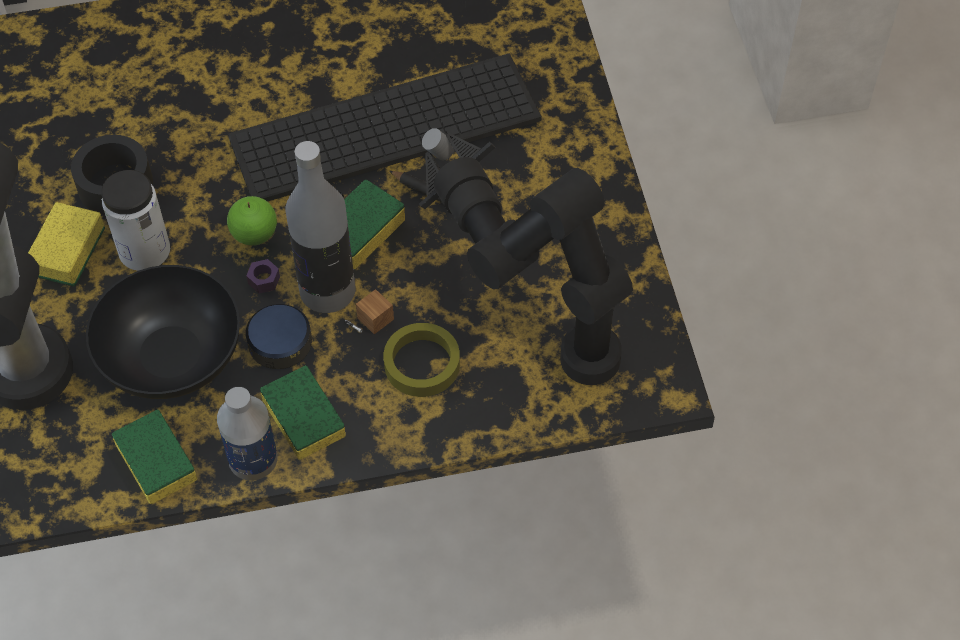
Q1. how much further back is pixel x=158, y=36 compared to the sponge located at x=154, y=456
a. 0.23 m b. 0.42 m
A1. b.

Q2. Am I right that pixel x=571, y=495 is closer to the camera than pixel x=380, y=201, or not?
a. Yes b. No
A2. b.

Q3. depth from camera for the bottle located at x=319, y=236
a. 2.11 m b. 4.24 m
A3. a.

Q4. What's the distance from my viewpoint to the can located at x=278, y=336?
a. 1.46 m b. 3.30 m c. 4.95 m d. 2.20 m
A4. d.

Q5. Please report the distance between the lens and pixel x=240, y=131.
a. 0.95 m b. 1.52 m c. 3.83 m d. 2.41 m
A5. d.

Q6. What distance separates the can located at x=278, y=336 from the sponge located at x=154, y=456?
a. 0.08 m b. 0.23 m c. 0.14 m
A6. b.

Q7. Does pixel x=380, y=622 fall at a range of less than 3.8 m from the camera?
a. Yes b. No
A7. a.

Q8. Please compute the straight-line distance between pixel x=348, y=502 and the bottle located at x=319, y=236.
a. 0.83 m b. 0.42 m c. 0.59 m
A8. a.

